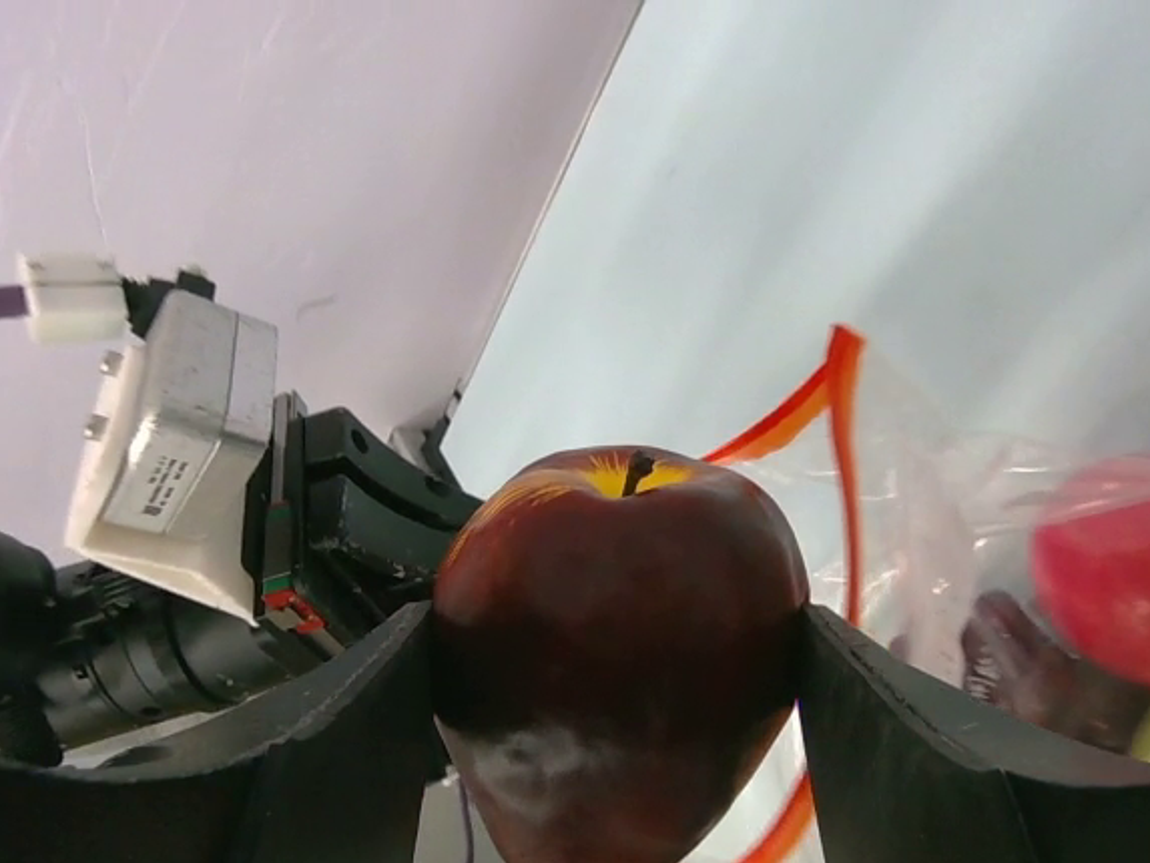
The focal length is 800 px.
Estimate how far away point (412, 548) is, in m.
0.240
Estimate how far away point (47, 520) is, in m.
0.703
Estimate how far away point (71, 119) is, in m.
0.507
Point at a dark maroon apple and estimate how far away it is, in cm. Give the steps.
Position in the image: (623, 643)
Edge pixels: (432, 666), (793, 666)
Size in pixels = 793 - 432 = 361 px
Physical size ≈ 5.9 cm
Distance = focal length * physical size / size in pixels = 800 * 5.9 / 361 = 13.1 cm
